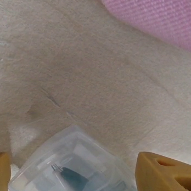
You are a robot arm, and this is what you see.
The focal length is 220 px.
[INFO] the strap near (161, 3) in-plane TCP correction: right: 3 cm / up: 6 cm
[INFO] the strap near (161, 3) camera range: 7 cm
